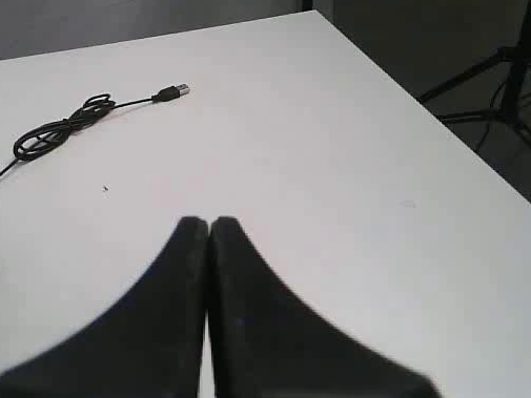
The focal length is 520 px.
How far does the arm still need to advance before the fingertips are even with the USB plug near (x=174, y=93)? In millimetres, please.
403 mm

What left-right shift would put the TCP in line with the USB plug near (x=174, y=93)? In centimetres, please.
left: 2.5 cm

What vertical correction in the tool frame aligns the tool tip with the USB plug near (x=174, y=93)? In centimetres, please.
down: 6.8 cm

